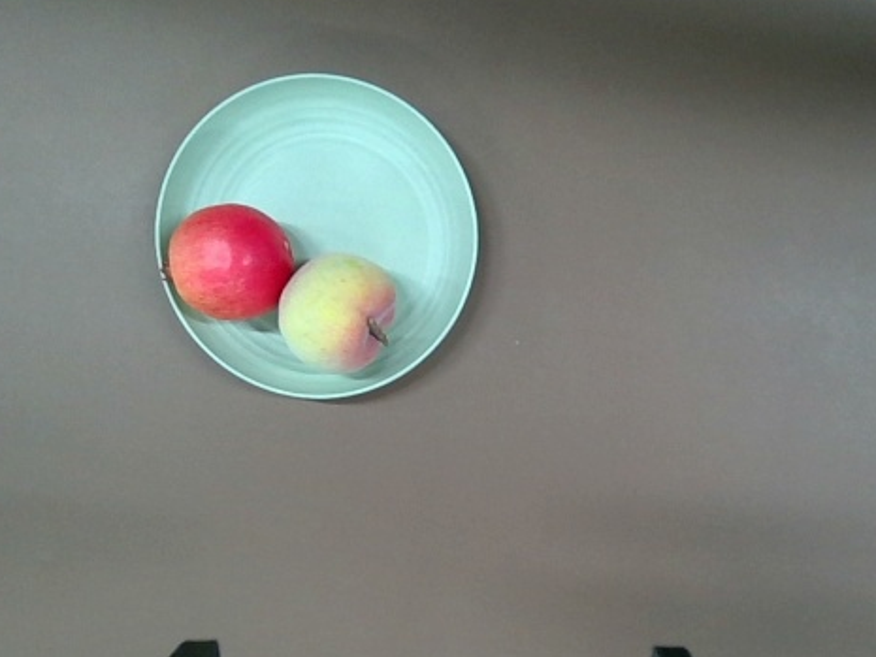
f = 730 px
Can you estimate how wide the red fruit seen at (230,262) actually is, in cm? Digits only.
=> 7.5
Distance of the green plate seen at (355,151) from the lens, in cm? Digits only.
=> 52.8
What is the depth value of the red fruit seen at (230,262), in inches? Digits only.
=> 18.4
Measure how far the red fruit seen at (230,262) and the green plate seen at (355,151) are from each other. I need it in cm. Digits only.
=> 13.0
